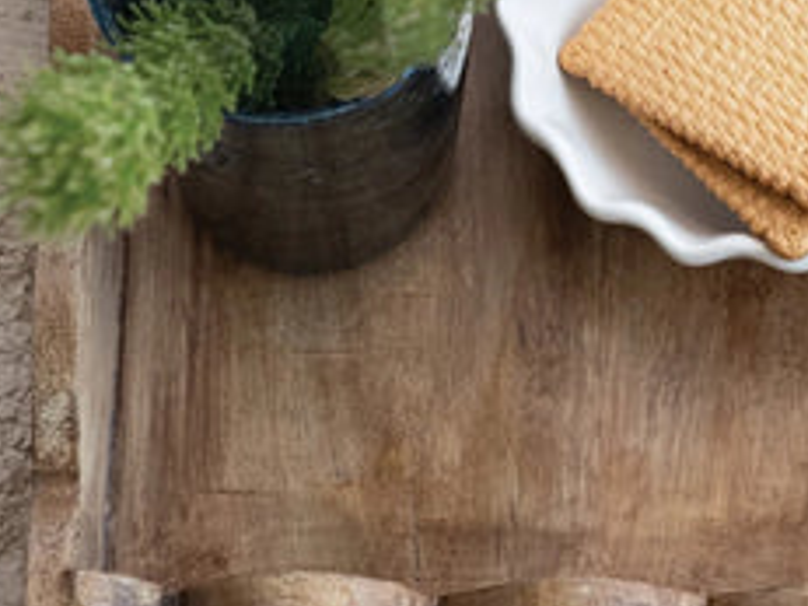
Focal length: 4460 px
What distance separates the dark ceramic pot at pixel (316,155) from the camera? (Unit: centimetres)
93.7 cm
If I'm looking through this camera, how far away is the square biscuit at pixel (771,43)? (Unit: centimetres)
99.0 cm
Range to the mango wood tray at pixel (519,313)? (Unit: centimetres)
99.2 cm
